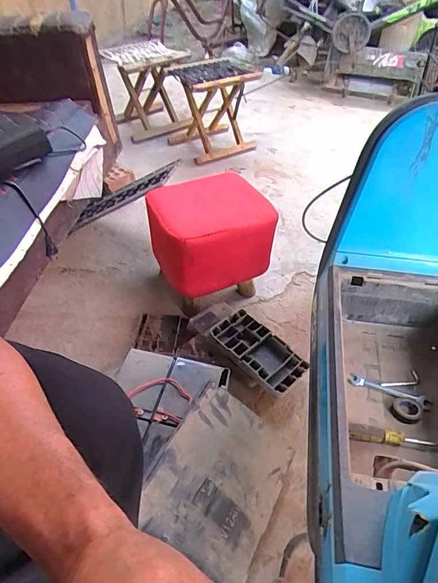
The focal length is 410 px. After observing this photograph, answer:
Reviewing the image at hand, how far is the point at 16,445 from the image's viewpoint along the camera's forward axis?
0.860 feet

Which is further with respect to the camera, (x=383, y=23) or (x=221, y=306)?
(x=383, y=23)

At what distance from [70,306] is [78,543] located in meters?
0.942

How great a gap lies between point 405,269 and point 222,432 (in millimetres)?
458

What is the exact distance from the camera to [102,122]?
1290 mm

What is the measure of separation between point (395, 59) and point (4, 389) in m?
2.301

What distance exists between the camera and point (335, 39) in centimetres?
208.2

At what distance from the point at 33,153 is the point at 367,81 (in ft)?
6.253

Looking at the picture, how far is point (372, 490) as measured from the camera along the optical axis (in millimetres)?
481

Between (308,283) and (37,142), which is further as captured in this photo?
(308,283)

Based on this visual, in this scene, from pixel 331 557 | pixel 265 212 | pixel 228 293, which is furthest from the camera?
pixel 228 293

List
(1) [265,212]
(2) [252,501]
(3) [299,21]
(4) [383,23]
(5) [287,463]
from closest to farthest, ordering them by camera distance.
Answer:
(2) [252,501], (5) [287,463], (1) [265,212], (4) [383,23], (3) [299,21]

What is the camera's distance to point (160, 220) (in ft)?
3.136

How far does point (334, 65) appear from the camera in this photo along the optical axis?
2.131 meters

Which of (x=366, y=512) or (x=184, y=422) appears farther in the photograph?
(x=184, y=422)

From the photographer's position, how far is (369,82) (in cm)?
215.6

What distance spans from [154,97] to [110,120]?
2.028 feet

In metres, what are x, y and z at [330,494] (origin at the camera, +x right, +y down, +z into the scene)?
(0.133, 0.244, 0.491)

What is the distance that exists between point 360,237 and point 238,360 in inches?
14.35

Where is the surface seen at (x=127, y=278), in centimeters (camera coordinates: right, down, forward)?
(-26.4, -3.8, 119.0)

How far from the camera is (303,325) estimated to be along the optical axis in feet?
3.547

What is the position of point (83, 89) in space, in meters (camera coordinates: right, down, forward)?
(-0.417, -0.620, 1.259)

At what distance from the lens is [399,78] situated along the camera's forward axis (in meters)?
2.071
